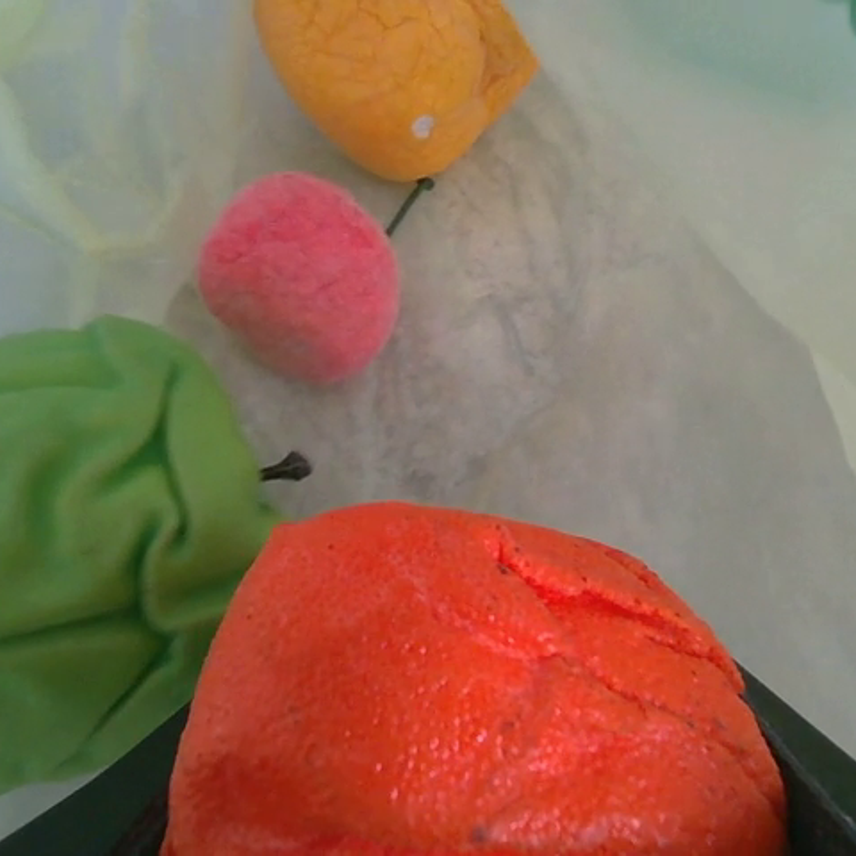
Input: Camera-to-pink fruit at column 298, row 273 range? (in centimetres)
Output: ~13.5 centimeters
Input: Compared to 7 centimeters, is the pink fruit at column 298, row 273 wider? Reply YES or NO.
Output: NO
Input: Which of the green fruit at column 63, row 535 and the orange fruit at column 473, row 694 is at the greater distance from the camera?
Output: the green fruit
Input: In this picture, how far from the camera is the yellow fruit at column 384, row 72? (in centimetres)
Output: ~14.7 centimeters
